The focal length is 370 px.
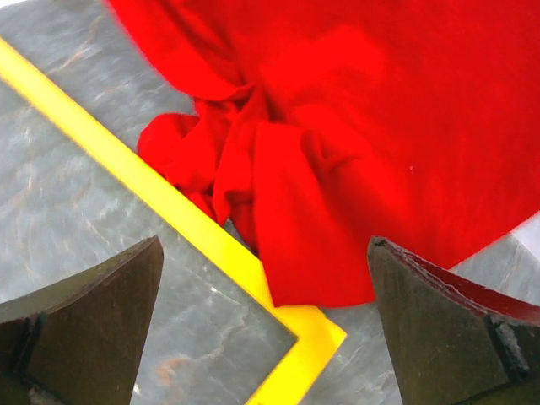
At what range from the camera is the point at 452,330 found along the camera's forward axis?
8.3 centimetres

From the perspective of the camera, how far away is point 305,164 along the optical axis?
0.229 metres

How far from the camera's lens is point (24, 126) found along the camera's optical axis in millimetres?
308

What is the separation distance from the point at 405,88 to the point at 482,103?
0.145 feet

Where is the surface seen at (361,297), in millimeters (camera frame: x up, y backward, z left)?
(-54, -207, -52)

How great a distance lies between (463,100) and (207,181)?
6.37 inches

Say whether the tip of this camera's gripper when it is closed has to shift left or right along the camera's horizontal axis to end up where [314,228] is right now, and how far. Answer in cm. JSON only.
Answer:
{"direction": "right", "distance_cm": 2.9}

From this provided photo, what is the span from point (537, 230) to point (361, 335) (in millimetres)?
176

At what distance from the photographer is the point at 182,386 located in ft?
0.692

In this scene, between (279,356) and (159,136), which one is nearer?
(279,356)

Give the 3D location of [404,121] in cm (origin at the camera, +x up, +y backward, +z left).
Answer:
(4.9, -22.4, -8.3)

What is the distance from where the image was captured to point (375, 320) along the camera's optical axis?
0.232 metres

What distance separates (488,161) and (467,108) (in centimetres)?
3.1

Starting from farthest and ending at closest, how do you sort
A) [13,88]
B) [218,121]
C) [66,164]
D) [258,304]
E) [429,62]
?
[13,88]
[66,164]
[218,121]
[258,304]
[429,62]

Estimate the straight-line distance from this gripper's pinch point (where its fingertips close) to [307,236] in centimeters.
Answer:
7.4

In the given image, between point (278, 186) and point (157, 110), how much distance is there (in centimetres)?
15.6

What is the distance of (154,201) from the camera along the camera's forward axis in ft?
0.837

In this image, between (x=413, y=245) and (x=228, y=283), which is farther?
(x=228, y=283)

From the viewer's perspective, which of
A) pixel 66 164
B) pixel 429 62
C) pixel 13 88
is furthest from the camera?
pixel 13 88

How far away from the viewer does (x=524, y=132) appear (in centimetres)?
17.9

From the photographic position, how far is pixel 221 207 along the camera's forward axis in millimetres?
240

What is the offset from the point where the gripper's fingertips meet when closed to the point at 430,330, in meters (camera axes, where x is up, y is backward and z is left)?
(-0.016, 0.056, -0.044)

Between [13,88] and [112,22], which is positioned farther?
[112,22]

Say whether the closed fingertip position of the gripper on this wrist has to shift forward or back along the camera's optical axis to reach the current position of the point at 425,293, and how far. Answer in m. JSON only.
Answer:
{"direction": "back", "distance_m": 0.053}

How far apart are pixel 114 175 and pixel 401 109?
0.214m

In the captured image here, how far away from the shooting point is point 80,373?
0.277ft

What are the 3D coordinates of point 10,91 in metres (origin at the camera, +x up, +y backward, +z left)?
(0.101, -0.328, 0.236)
